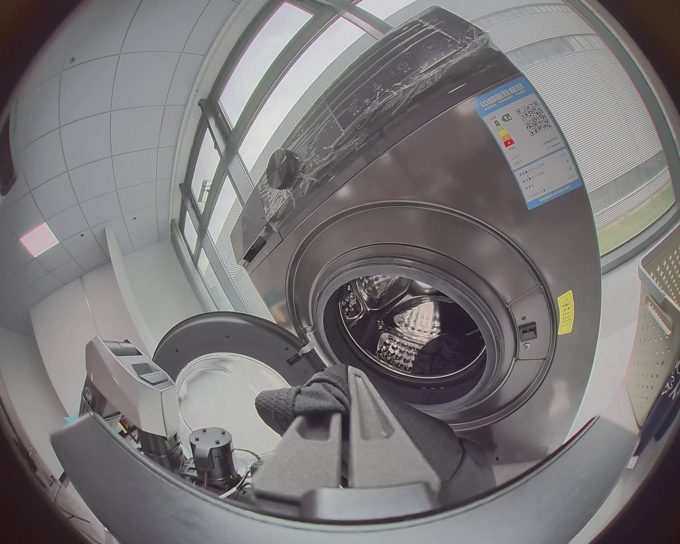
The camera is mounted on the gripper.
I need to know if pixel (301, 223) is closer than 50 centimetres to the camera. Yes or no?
yes

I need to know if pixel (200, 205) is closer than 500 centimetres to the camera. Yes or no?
yes

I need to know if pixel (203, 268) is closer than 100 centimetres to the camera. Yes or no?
no

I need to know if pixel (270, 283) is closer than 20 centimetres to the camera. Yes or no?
no

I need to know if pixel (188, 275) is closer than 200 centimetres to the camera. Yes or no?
no

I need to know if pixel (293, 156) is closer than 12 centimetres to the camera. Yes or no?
no

